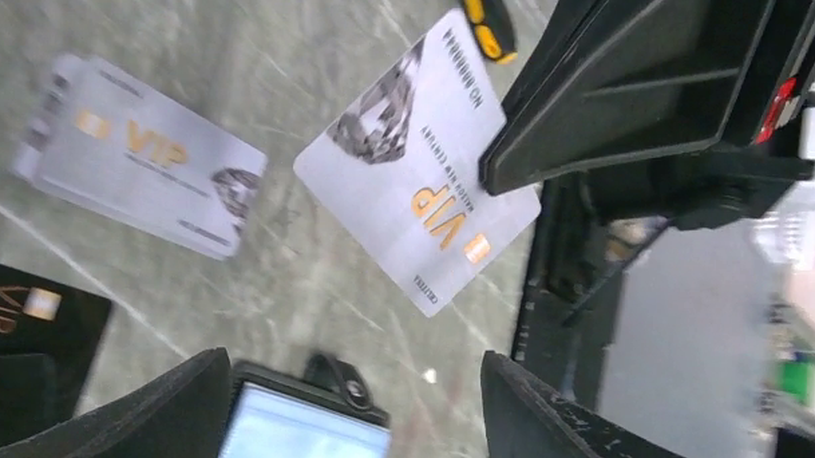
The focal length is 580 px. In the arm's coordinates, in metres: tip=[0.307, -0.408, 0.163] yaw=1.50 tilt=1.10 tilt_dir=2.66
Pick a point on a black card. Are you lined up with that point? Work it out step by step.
Black card: pixel (26, 315)
Going straight down, the gripper lands at: (168, 348)
Gap right in the picture: about -0.057 m
Gap up in the picture: about 0.014 m
Picture right, in the arm's axes = (cos(yaw), sin(yaw)) = (cos(1.50), sin(1.50)) = (0.071, 0.997)
Picture up, in the arm's axes = (-sin(yaw), cos(yaw)) = (-0.997, 0.071)
Move = gap right * picture right + gap up * picture up = -0.057 * (0.071, 0.997) + 0.014 * (-0.997, 0.071) = (-0.018, -0.056) m
New position = tip + move = (0.307, -0.408) + (-0.018, -0.056) = (0.289, -0.464) m
Distance to move = sqrt((-0.018)^2 + (-0.056)^2) = 0.059 m
Lined up (within 0.02 m)? 0.059 >= 0.02, so no
